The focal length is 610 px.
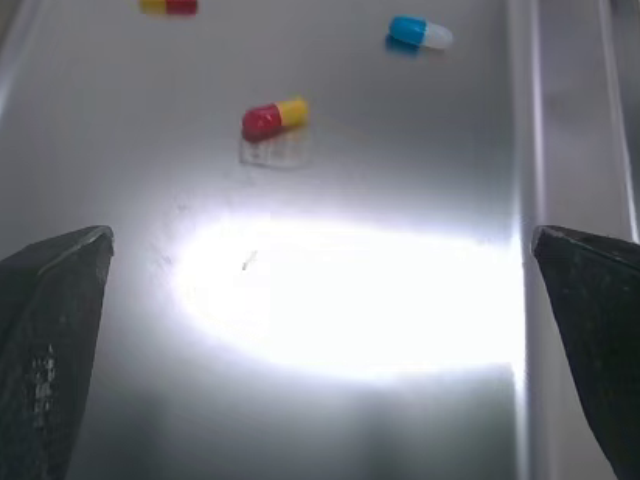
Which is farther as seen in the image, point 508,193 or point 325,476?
point 508,193

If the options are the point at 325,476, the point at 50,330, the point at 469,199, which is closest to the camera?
the point at 50,330

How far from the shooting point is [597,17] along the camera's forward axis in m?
0.18

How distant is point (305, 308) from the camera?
163 millimetres

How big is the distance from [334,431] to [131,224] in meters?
0.08

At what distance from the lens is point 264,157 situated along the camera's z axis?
7.07 inches

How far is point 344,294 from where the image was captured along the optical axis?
166 millimetres

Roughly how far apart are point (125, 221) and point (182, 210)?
0.02m

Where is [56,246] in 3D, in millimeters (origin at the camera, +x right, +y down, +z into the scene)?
(-37, 1, 84)

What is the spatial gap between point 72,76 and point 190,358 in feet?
0.32

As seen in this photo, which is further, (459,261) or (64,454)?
(459,261)

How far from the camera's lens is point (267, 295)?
0.537ft

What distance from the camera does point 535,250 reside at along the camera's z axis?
0.11m

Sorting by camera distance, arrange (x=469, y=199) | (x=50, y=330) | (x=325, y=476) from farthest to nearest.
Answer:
(x=469, y=199) > (x=325, y=476) > (x=50, y=330)

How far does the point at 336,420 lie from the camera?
0.15m

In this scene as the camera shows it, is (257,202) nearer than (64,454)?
No

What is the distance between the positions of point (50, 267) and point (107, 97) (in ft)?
0.40

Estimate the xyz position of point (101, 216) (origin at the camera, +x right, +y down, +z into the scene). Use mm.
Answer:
(-61, -6, 167)

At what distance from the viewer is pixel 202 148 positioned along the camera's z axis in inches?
7.03

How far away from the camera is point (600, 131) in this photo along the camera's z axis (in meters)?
0.17

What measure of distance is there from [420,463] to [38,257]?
0.355ft

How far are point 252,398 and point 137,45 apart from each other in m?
0.12

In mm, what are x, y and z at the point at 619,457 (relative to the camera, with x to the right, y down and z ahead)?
(38, 27, 83)
